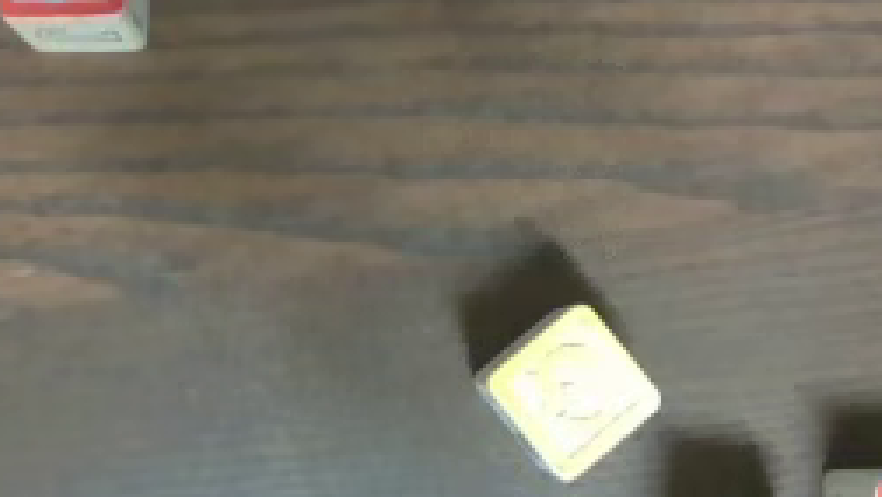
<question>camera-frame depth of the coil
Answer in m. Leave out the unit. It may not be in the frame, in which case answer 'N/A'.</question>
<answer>N/A</answer>
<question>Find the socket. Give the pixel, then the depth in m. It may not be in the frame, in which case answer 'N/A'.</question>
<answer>N/A</answer>
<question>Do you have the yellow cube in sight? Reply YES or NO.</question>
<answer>YES.</answer>
